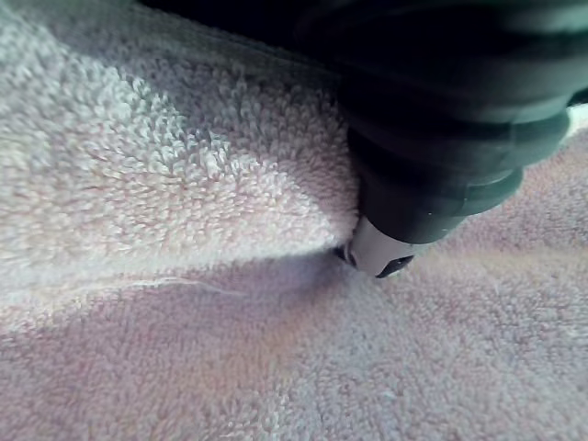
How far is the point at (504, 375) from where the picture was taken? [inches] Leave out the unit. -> 3.3
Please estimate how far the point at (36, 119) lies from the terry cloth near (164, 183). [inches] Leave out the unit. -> 1.2
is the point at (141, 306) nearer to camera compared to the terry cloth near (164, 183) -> nope
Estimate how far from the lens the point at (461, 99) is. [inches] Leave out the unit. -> 2.0
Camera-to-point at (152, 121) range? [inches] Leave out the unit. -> 2.4
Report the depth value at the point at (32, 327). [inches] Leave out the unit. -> 3.3
